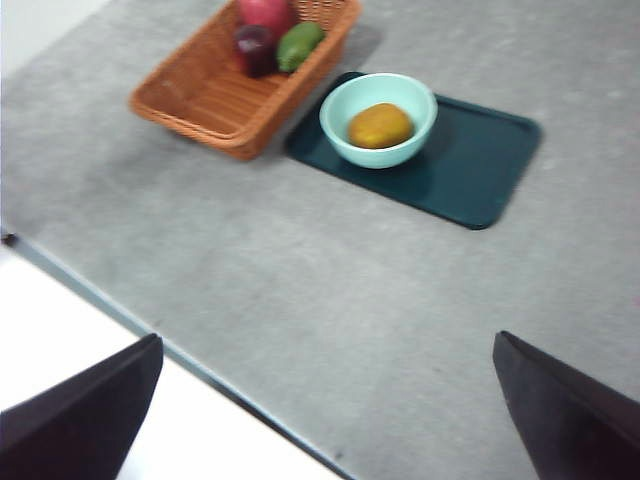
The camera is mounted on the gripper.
Operator: Which way should I jog the tool to line it up with the dark tray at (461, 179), left or right? Use a full sentence.
Robot: To bring the tool in line with the dark tray, nudge it right.
Operator: How much further along its pointing direction must the tool tip go to reach the level of the dark tray? No need to be exact. Use a full sentence.
Robot: The gripper's remaining advance to be level with the dark tray is 0.38 m.
